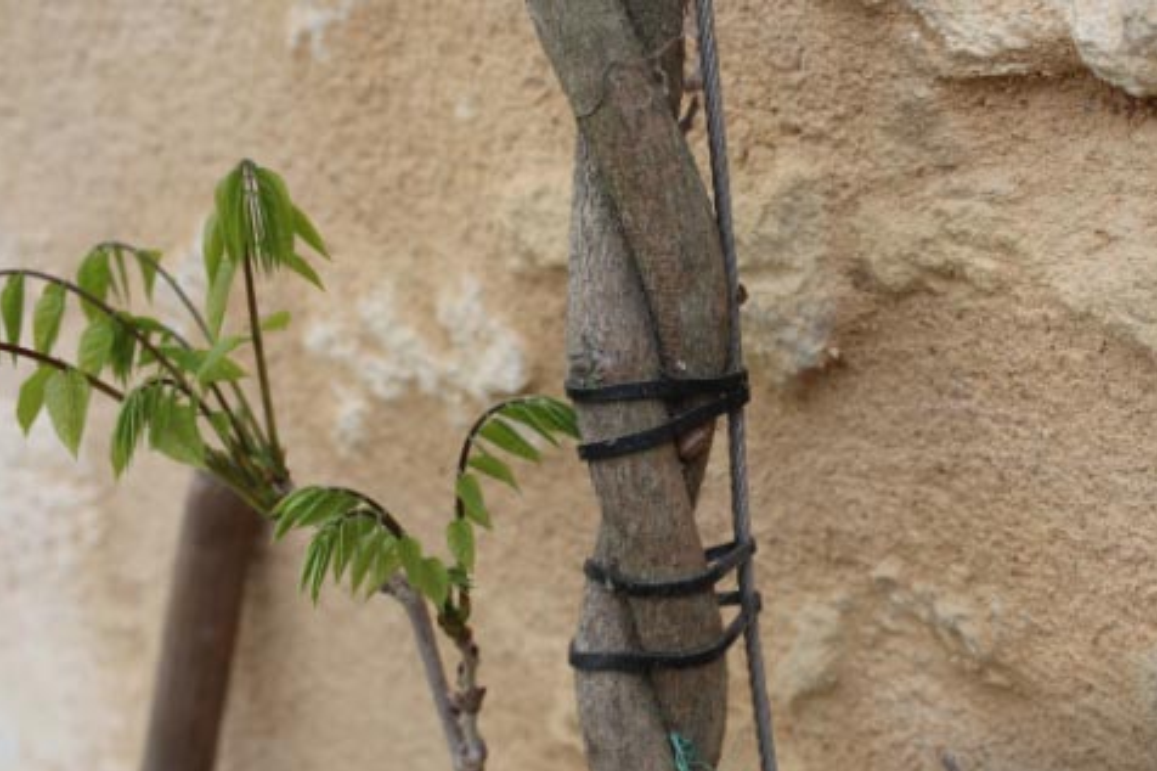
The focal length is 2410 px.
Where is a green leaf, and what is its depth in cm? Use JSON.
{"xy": [273, 220], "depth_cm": 60.9}
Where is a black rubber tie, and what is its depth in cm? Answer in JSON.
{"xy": [669, 657], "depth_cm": 61.3}
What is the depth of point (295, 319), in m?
0.834
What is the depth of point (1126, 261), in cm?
62.5
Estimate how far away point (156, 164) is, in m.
0.840
